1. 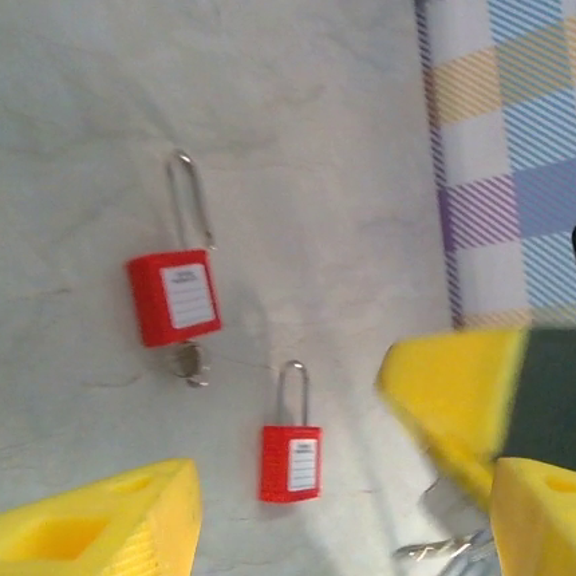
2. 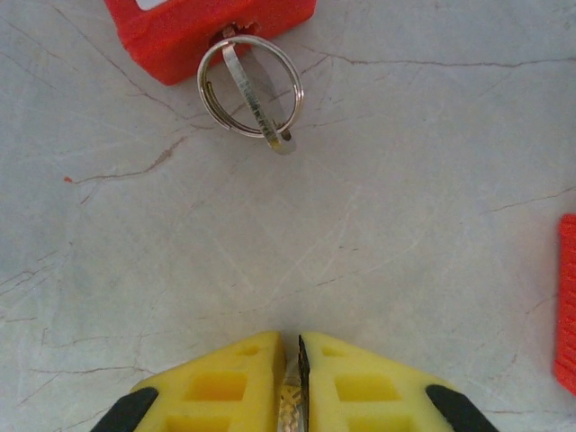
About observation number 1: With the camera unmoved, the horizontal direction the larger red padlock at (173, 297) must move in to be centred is right.
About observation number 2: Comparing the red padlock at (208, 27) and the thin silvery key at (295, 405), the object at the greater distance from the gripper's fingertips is the red padlock.
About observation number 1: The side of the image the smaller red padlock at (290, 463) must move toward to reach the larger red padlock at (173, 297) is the left.
